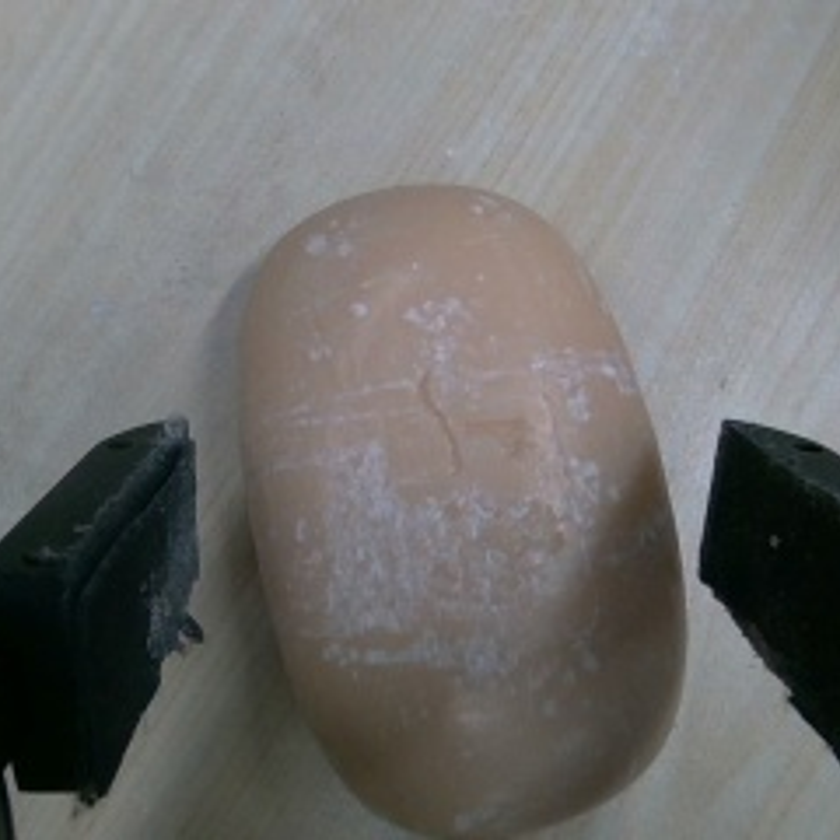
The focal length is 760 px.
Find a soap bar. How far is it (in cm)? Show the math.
Location: (463, 533)
Edge pixels: (259, 554), (659, 465)
Size in the image = √((659 - 259)² + (554 - 465)²) = 410 px
Real size ≈ 5.6 cm
Distance from the camera = focal length · real size / size in the image = 760 · 5.6 / 410 = 10.4 cm
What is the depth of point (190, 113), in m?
0.133
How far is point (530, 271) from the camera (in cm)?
10.7
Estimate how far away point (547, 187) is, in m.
0.136
